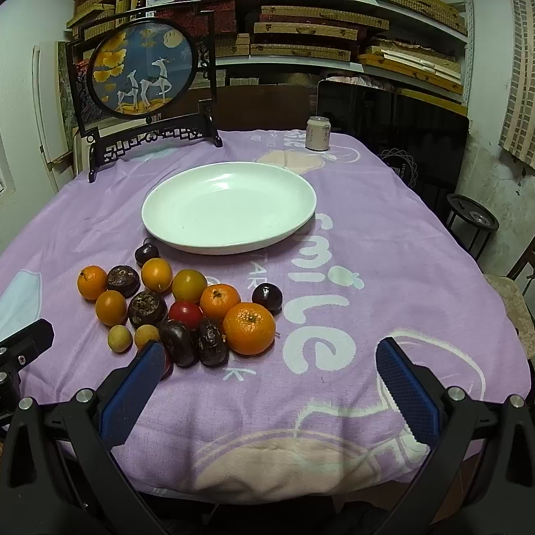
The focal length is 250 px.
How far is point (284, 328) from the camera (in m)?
0.238
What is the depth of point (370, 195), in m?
0.429
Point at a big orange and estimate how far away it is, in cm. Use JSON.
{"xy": [249, 326], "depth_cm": 20.3}
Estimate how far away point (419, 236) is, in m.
0.342
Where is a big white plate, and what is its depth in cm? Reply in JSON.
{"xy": [233, 207], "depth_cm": 38.5}
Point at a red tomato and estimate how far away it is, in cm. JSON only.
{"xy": [187, 312], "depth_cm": 22.3}
